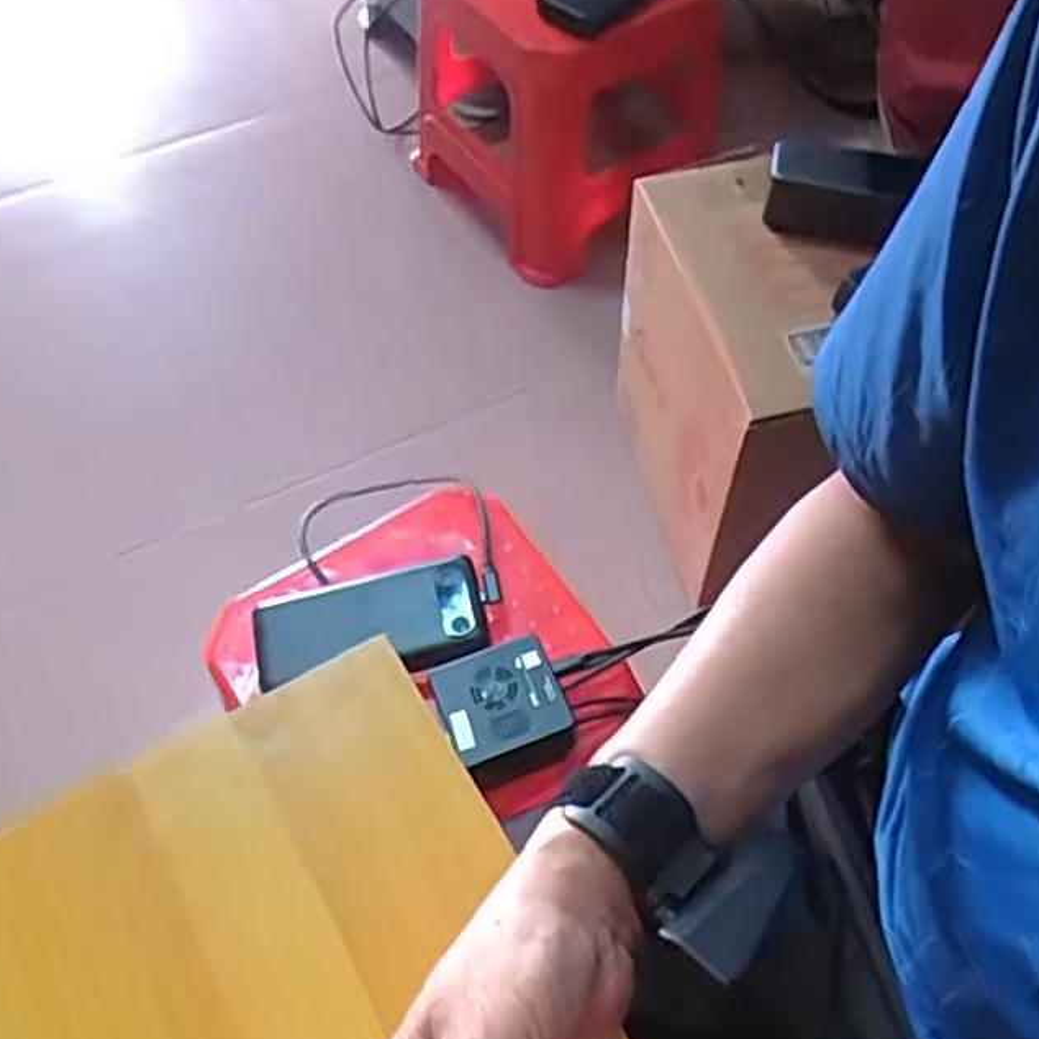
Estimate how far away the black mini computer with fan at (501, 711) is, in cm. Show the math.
Opposite edges: (481, 650), (527, 772)
Actual size ≈ 8.5 cm
Apparent size = √((527 − 481)² + (772 − 650)²) = 130 px
Focal length ≈ 1010 px
Distance = focal length × actual size ÷ apparent size = 1010 × 8.5 ÷ 130 = 66.0 cm
